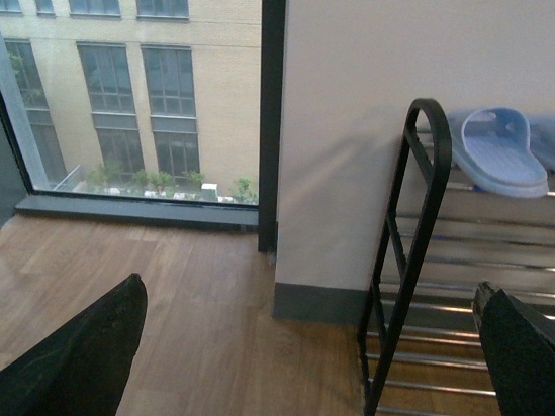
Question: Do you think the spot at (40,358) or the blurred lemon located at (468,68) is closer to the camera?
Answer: No blurred lemon visible.

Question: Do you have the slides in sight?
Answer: Yes.

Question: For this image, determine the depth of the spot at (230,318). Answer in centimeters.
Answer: Approx. 91.0 centimeters.

